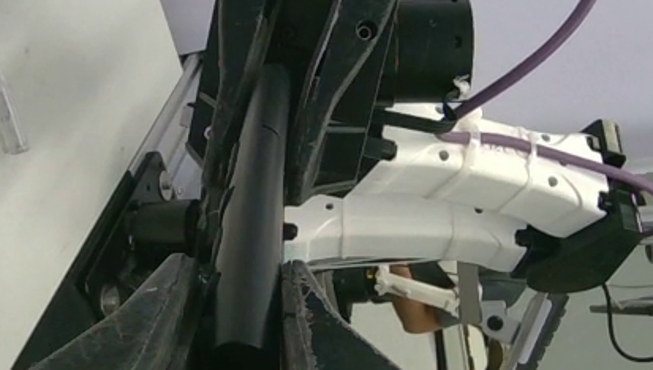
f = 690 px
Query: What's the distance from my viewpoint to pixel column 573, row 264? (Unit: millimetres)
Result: Around 529 mm
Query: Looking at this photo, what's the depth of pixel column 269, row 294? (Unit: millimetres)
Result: Around 121 mm
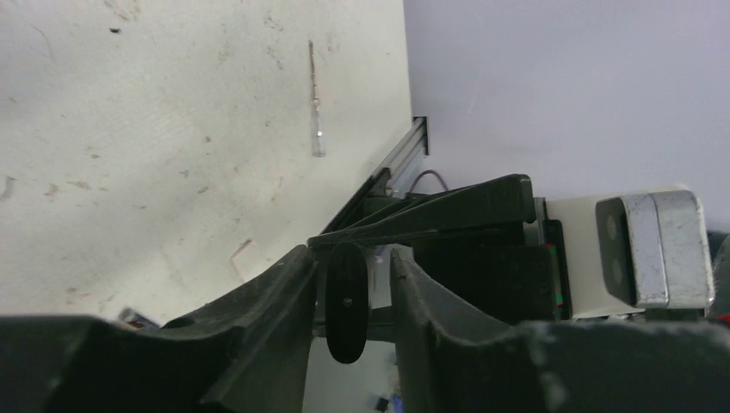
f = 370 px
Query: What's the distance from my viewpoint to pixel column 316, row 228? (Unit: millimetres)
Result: Around 504 mm
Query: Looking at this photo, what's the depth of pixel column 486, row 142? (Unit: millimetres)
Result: Around 786 mm
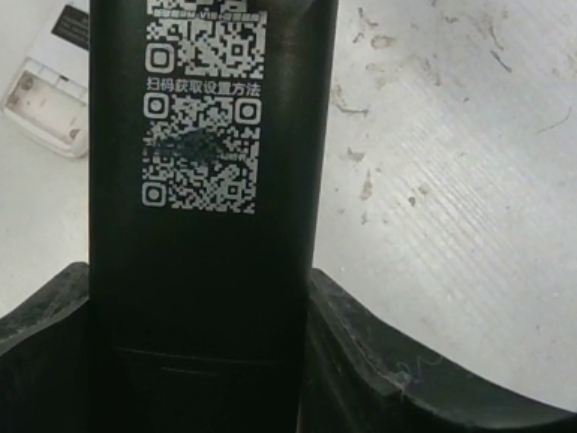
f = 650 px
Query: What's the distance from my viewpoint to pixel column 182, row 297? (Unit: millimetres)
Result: Around 109 mm
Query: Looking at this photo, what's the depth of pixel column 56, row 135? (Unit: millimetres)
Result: Around 324 mm
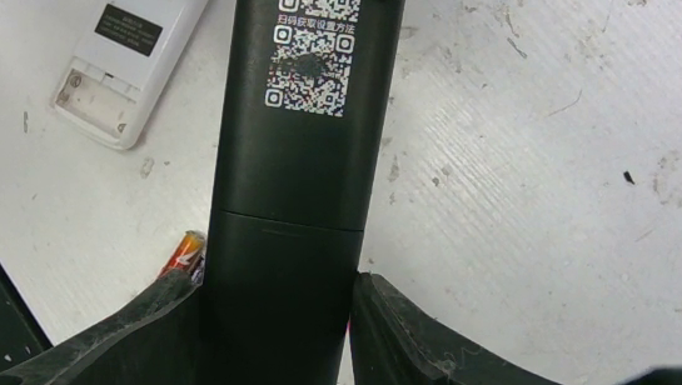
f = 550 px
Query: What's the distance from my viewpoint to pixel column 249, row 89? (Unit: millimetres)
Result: Around 124 mm
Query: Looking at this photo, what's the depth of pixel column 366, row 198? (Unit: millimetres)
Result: Around 133 mm
